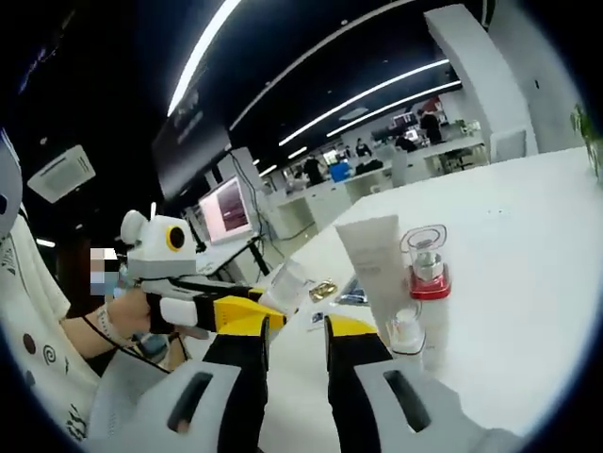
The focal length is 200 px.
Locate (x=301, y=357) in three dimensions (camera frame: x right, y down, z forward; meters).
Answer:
(0.004, 0.209, 0.272)

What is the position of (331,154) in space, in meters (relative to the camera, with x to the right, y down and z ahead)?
(0.900, -1.997, 5.175)

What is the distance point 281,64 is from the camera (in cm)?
220.9

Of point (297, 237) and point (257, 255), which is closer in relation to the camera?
point (257, 255)

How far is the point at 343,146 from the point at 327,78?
2.291 meters

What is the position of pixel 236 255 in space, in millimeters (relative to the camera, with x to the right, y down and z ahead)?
(-208, 94, 639)

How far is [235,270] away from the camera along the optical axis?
2171 mm

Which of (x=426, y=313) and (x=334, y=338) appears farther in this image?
(x=426, y=313)

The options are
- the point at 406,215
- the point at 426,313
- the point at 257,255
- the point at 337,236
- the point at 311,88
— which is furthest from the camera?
the point at 311,88

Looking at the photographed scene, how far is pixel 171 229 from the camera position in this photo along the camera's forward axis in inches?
6.80

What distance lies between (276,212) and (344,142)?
9.754 ft

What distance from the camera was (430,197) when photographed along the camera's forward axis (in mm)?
652

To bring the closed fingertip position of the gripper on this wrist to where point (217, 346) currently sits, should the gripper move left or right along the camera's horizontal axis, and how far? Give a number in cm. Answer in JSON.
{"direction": "left", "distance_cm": 4.5}

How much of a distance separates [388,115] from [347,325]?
5.519 meters

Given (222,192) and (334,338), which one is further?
(222,192)

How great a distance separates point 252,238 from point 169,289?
1.899ft

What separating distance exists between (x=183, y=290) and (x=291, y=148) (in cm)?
543.1

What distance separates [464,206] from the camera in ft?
1.457

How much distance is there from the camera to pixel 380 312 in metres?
0.180

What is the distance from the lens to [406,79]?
311.0 centimetres

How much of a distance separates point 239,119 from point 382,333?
4097 millimetres

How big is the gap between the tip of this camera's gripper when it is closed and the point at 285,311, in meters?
0.022

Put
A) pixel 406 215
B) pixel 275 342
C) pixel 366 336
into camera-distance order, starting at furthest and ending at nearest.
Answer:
pixel 406 215 > pixel 275 342 > pixel 366 336

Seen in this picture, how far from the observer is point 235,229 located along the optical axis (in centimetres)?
79.1

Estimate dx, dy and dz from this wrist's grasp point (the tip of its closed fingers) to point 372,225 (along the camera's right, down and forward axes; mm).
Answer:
(50, -57, 28)

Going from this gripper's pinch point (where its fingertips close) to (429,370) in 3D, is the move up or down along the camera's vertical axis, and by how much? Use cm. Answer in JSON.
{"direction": "down", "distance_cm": 10.9}

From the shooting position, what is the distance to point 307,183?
457.6 cm
